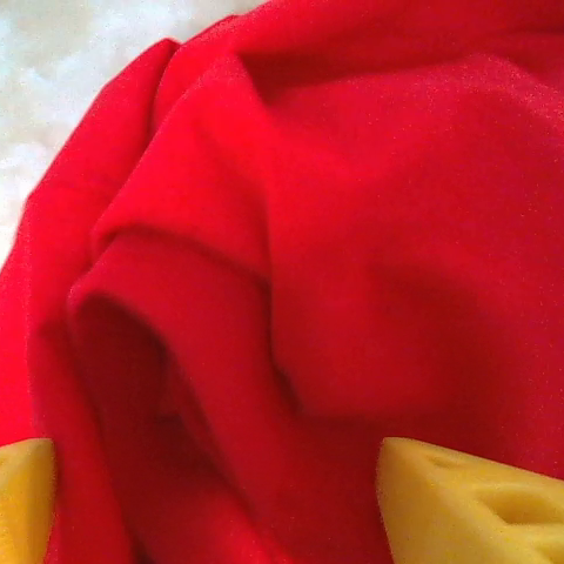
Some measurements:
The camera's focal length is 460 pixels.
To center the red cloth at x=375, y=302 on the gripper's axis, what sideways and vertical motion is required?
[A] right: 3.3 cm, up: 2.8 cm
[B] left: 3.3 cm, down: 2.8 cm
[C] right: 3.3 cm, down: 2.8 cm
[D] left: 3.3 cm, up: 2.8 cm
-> A
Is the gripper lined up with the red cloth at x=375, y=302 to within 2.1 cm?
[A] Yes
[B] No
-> B
